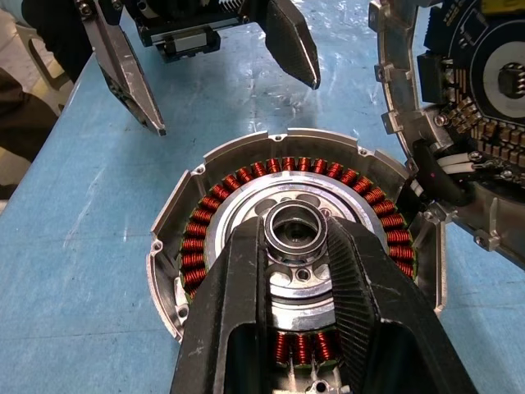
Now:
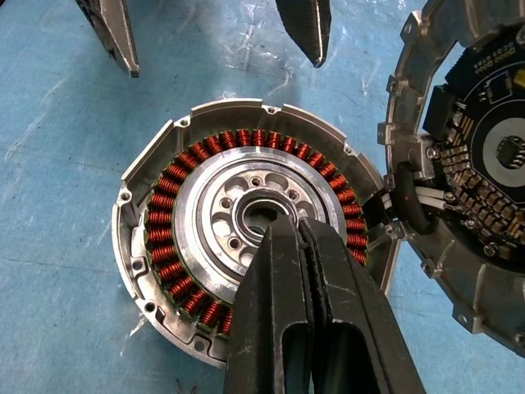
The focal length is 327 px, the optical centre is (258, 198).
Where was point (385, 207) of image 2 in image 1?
[417, 194]
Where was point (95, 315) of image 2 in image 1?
[155, 374]
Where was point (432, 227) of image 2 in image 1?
[470, 195]
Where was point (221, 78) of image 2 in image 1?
[233, 130]
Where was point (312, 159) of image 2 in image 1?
[330, 171]
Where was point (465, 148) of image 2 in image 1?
[469, 100]
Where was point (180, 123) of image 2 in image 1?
[196, 171]
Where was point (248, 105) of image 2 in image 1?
[255, 139]
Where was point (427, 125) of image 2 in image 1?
[426, 95]
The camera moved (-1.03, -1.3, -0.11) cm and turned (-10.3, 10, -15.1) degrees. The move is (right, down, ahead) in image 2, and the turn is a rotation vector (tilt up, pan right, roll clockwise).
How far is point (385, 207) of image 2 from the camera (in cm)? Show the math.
Match in image 1: (417, 194)
Lens distortion: small
Without the rotation = (417, 194) rotated by (10.3, -10, 15.1) degrees = (356, 170)
Parallax in y = 170 − 207 = -37 px
Pixels from centre = 170 − 198 = -28 px
Depth = (focal length × move down − pixels from centre × move ahead) ÷ parallax = (327 × (-1.3) − (-28) × (-0.11)) ÷ (-37) = (-425.1 − 3.08) ÷ (-37) = -428.18 ÷ (-37) = 11.6 cm
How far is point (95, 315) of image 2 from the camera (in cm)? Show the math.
Match in image 1: (155, 374)
Lens distortion: small
Without the rotation = (155, 374) rotated by (10.3, -10, 15.1) degrees = (62, 276)
Parallax in y = 276 − 315 = -39 px
Pixels from centre = 276 − 198 = 78 px
Depth = (focal length × move down − pixels from centre × move ahead) ÷ parallax = (327 × (-1.3) − 78 × (-0.11)) ÷ (-39) = (-425.1 − (-8.58)) ÷ (-39) = -416.52 ÷ (-39) = 10.7 cm
